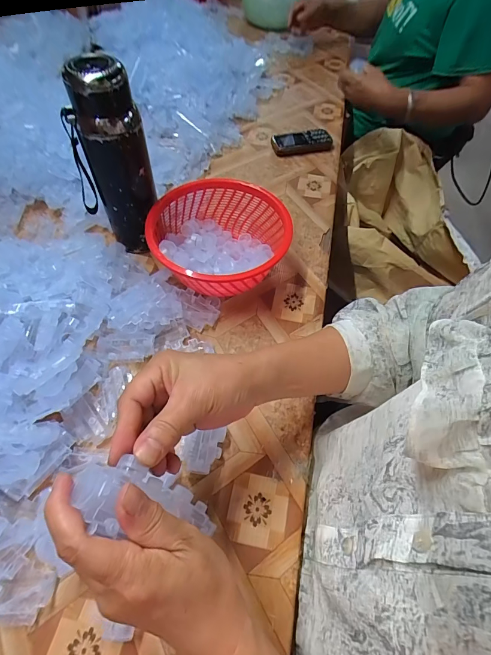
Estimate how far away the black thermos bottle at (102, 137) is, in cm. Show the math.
Opposite edges: (83, 53), (136, 253)
Actual size ≈ 25.4 cm
Apparent size = sqrt((136 - 83)^2 + (253 - 53)^2) = 207 px
Focal length ≈ 350 px
Distance from the camera = focal length * actual size / apparent size = 350 * 25.4 / 207 = 42.9 cm
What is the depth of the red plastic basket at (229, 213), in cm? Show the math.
Opposite edges: (144, 235), (293, 235)
Actual size ≈ 20.2 cm
Apparent size = 293 - 144 = 149 px
Distance from the camera = focal length * actual size / apparent size = 350 * 20.2 / 149 = 47.4 cm
